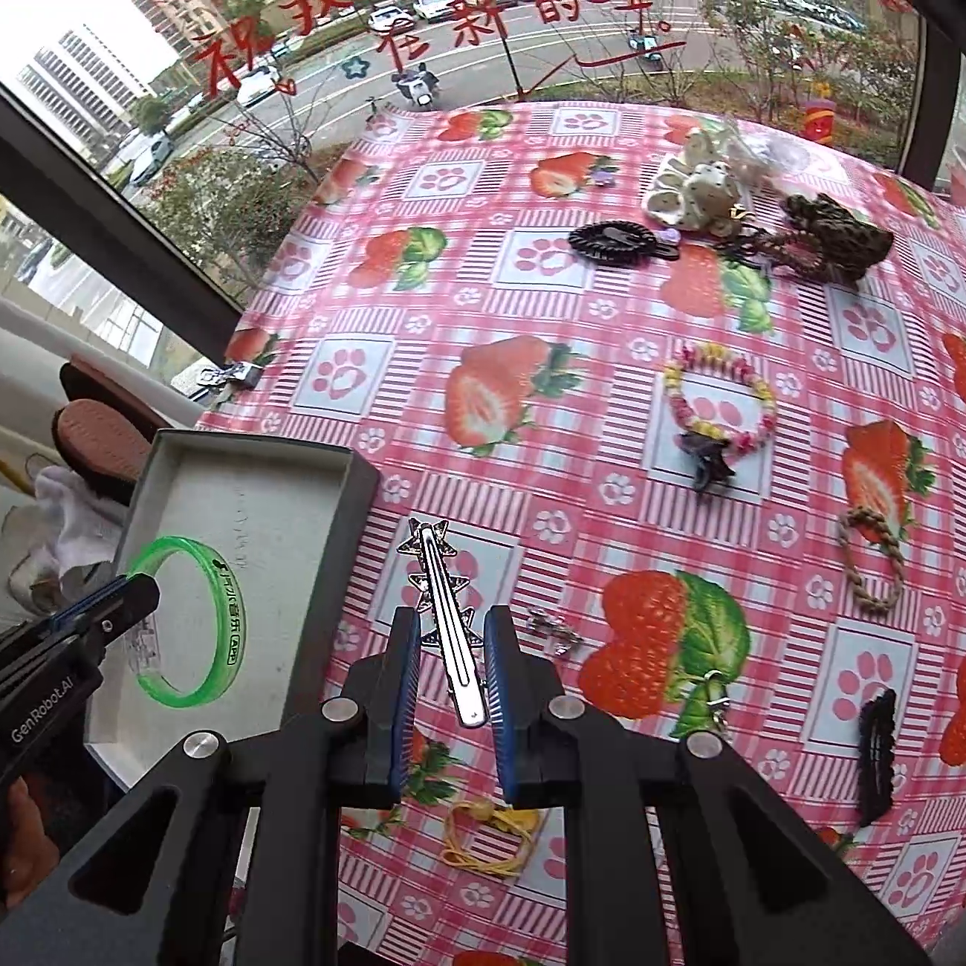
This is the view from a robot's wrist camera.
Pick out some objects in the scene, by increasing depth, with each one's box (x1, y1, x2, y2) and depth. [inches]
1. silver star hair clip: [397, 517, 487, 728]; 5.1 in
2. yellow hair tie: [441, 798, 539, 877]; 7.5 in
3. black hair clip: [677, 431, 735, 494]; 8.0 in
4. pink yellow beaded bracelet: [664, 342, 777, 455]; 9.3 in
5. black hair clip: [713, 227, 773, 272]; 9.7 in
6. black hair clip: [568, 221, 678, 267]; 10.8 in
7. grey cardboard box: [85, 429, 379, 787]; 11.5 in
8. brown slipper: [52, 399, 150, 506]; 17.8 in
9. brown slipper: [59, 355, 169, 442]; 19.3 in

